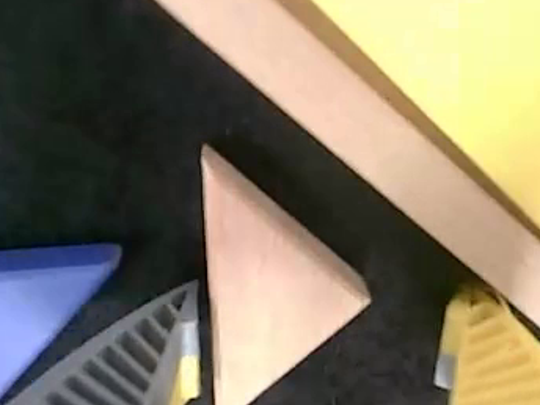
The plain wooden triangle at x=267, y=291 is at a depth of ten centimetres.
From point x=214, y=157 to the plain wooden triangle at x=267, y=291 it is two centimetres.
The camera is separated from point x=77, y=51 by nine centimetres.
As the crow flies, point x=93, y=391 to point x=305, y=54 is five centimetres.
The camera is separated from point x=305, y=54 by nine centimetres.
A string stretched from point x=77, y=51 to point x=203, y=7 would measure two centimetres.
